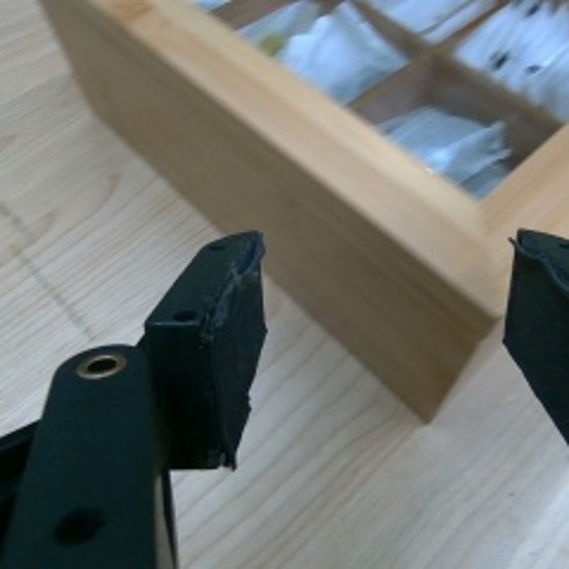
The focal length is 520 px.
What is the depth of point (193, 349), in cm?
7.4
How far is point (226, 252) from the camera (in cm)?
9.7
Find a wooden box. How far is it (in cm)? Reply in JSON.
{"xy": [390, 254], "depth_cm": 13.2}
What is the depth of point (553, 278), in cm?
8.8
